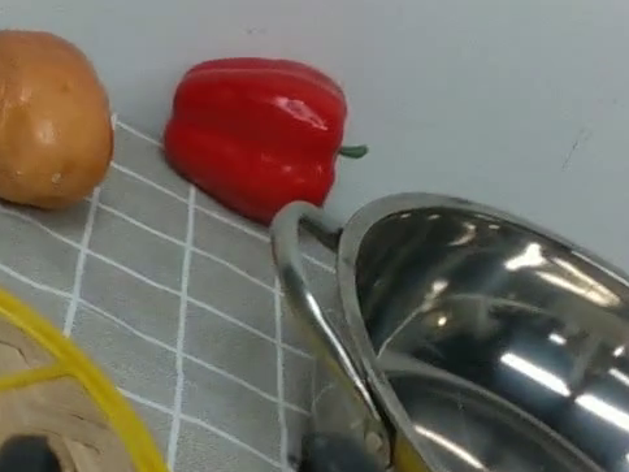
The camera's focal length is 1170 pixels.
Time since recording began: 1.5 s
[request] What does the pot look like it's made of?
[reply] Polished metal, probably stainless steel
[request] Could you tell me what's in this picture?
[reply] A shiny pot with a looped handle sits near a bell pepper and a round orange-brown item on a checked cloth, with part of a yellow-rimmed object at the lower left.
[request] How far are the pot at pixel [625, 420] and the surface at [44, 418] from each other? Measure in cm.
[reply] 30.0
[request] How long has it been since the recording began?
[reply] It has been 1.5 seconds since the recording began.
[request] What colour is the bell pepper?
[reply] The bell pepper is red.
